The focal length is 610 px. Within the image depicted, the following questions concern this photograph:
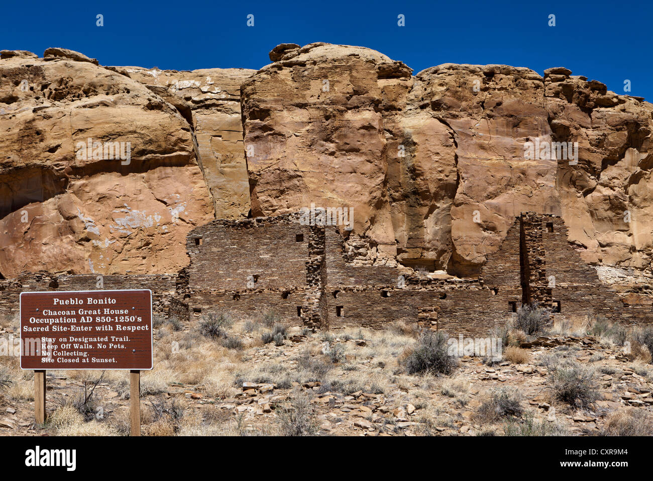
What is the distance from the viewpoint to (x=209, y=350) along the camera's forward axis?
638 inches

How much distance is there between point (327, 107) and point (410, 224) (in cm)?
641

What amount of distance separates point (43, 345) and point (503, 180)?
22606 millimetres

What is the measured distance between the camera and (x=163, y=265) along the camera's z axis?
25703 millimetres

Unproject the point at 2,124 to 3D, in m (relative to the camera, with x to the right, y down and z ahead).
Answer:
(-14.01, -5.03, 26.45)

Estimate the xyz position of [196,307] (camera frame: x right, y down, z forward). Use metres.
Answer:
(-4.56, 2.35, 21.39)

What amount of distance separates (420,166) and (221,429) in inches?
781

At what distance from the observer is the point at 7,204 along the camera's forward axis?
86.6 feet

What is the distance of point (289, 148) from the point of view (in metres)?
27.2

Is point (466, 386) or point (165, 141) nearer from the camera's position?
point (466, 386)

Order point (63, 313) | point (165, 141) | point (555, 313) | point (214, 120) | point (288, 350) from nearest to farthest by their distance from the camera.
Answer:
point (63, 313) < point (288, 350) < point (555, 313) < point (165, 141) < point (214, 120)

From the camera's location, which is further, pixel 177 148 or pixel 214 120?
pixel 214 120

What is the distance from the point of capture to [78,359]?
9.00m

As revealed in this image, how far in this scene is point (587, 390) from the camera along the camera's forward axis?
38.5 ft

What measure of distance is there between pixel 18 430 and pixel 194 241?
42.5ft

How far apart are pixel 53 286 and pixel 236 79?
23.4 metres

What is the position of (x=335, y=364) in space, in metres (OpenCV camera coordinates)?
(0.23, 3.00, 14.88)

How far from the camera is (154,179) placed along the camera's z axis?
2633 cm

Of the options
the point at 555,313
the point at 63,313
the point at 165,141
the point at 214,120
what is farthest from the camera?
the point at 214,120

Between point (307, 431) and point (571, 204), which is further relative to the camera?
point (571, 204)

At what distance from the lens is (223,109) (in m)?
39.8

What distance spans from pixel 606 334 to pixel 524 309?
286cm
